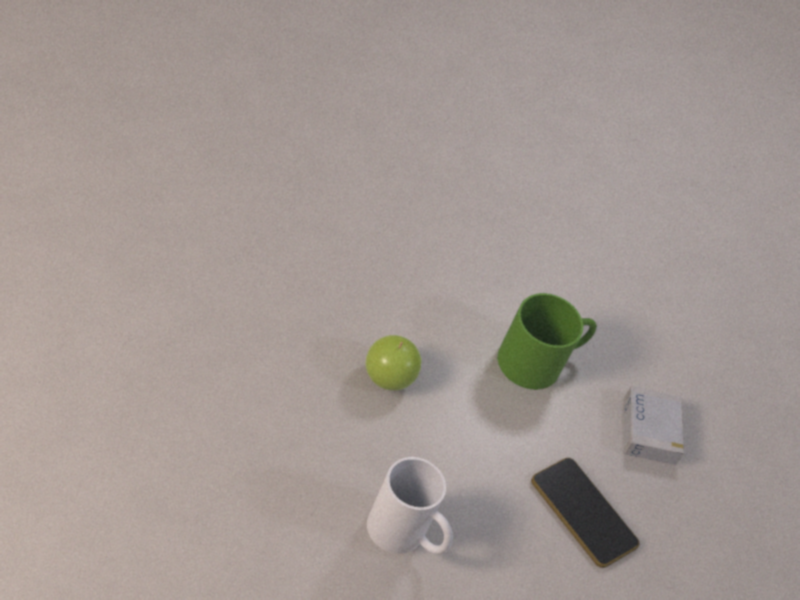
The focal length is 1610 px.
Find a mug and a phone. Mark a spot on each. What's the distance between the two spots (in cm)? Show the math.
Mug: pixel (404, 520), depth ≈ 181.4 cm
Phone: pixel (585, 512), depth ≈ 196.1 cm
Offset in the image plane ≈ 22.2 cm
Depth offset = 196.1 - 181.4 = 14.7 cm
Straight-line distance = √(offset in the image plane² + depth offset²) = √(22.2² + 14.7²) = 26.6 cm
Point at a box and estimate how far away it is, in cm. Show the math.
Position in the image: (653, 425)
Edges: (654, 391), (654, 460)
Size in the image = 460 - 391 = 69 px
Physical size ≈ 9.3 cm
Depth = focal length · physical size / size in the image = 1610 · 9.3 / 69 = 217.0 cm
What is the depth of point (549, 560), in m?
1.916
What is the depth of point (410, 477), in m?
1.865
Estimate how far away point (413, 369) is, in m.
1.978
